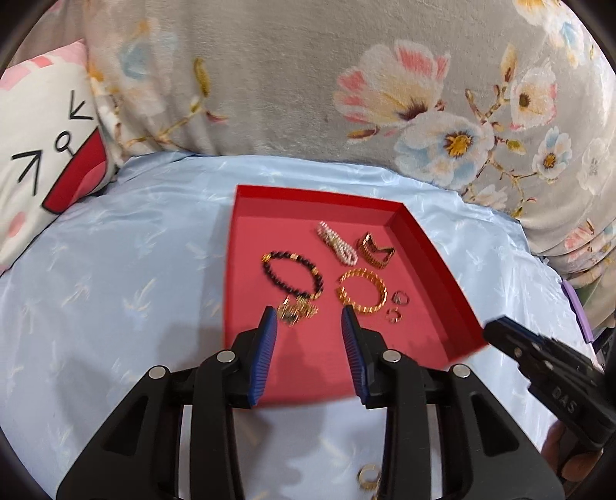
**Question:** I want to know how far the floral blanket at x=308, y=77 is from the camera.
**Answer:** ~29.5 cm

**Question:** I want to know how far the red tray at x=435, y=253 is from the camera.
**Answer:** ~26.7 cm

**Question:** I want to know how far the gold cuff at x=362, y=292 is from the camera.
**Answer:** ~25.8 cm

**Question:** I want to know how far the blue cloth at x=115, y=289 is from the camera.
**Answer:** ~18.3 cm

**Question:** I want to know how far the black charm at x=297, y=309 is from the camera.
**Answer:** ~22.3 cm

